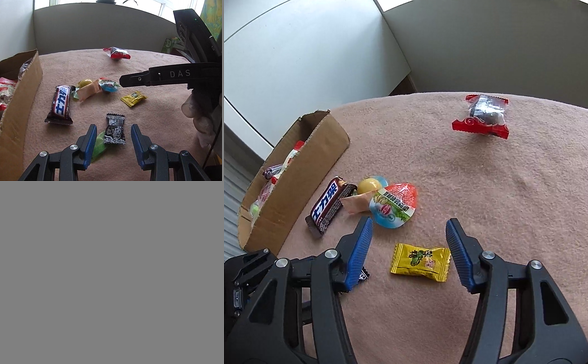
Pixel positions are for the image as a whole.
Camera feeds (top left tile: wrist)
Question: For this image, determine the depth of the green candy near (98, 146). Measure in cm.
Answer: 11.5

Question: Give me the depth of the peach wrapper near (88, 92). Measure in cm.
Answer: 17.5

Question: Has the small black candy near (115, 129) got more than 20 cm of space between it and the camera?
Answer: No.

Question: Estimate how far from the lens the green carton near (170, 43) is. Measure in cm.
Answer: 79.5

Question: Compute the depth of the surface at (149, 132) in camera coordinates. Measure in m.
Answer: 0.142

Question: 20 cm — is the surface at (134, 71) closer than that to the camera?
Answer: No.

